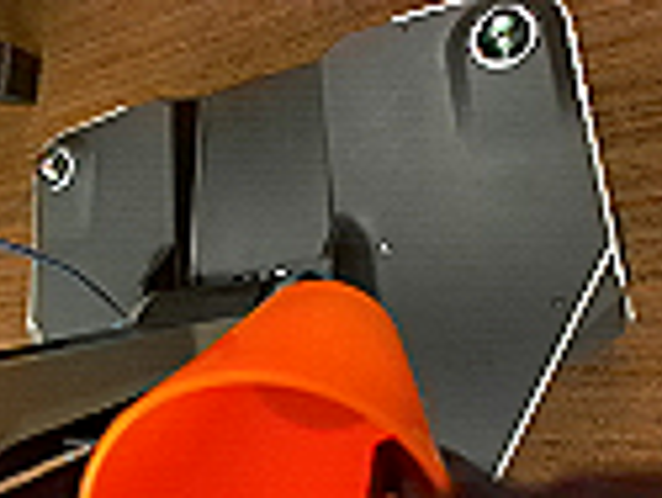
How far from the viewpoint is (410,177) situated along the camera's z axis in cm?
43.4

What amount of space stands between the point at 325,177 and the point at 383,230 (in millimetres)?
107

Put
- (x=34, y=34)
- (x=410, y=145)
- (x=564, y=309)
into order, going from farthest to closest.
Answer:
1. (x=34, y=34)
2. (x=410, y=145)
3. (x=564, y=309)

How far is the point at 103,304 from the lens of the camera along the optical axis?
569mm

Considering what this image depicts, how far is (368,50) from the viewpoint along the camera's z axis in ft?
1.537

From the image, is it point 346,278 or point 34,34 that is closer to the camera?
point 346,278

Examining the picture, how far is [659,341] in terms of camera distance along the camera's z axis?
46.3cm

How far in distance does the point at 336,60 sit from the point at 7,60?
824mm

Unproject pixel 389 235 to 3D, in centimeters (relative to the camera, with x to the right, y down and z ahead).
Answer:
(5.3, -1.2, 43.3)

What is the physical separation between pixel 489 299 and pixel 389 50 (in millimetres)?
254

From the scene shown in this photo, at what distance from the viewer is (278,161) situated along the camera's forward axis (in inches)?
21.29

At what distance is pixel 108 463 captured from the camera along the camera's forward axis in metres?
0.104

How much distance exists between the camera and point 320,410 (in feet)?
0.537

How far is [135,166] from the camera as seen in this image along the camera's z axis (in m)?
0.580

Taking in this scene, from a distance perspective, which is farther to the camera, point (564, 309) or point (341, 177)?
point (341, 177)

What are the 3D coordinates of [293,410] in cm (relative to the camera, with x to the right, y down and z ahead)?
(-1.3, 5.5, 16.3)

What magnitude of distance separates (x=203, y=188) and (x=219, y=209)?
0.038 meters

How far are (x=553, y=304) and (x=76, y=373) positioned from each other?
1.070 feet

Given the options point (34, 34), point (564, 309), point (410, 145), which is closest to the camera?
point (564, 309)

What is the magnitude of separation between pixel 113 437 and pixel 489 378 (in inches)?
13.08

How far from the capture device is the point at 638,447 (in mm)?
460

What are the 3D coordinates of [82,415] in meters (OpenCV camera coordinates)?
(-0.115, 0.078, 0.223)

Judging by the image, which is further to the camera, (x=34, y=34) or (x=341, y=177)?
(x=34, y=34)
